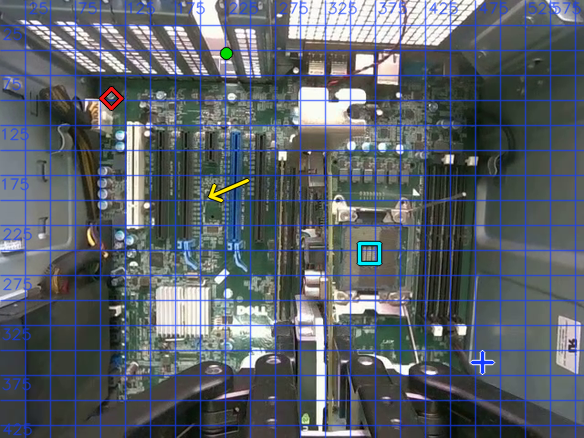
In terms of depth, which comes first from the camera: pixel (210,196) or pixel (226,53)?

pixel (226,53)

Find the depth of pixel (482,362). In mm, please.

297

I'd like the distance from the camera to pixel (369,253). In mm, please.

309

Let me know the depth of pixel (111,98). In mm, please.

293

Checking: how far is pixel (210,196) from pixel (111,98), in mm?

114

